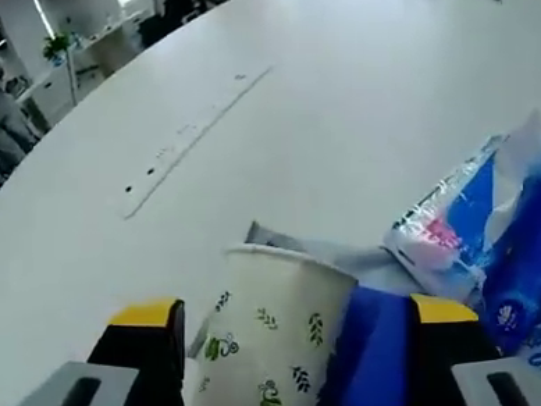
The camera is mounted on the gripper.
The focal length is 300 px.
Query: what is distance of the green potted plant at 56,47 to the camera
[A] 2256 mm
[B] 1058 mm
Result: [A] 2256 mm
